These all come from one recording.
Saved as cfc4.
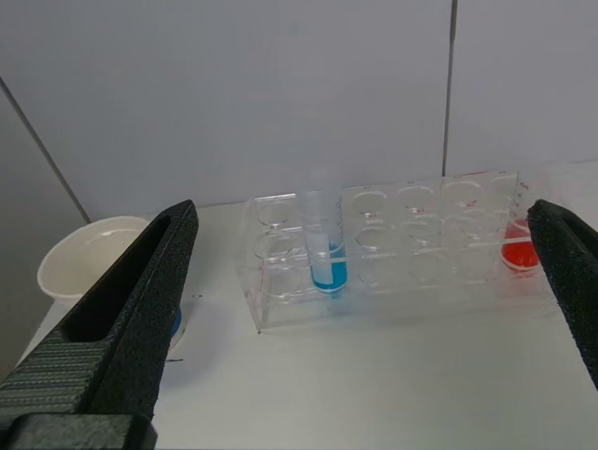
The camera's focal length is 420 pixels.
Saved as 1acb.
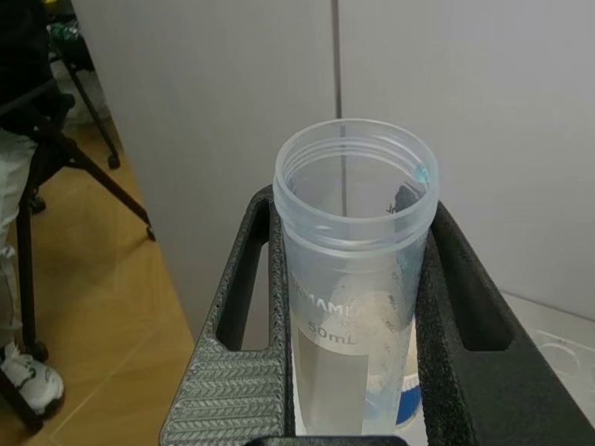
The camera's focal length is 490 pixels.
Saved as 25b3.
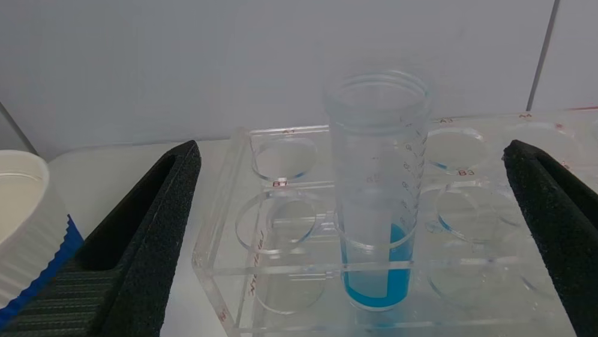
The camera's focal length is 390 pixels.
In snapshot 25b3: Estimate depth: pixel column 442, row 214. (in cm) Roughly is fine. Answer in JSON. {"answer_cm": 22}
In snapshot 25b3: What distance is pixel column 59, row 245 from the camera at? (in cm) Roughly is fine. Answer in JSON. {"answer_cm": 16}
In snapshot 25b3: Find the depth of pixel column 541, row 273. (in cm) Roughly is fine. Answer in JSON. {"answer_cm": 18}
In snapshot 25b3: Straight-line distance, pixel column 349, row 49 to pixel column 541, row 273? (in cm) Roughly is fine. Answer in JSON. {"answer_cm": 18}
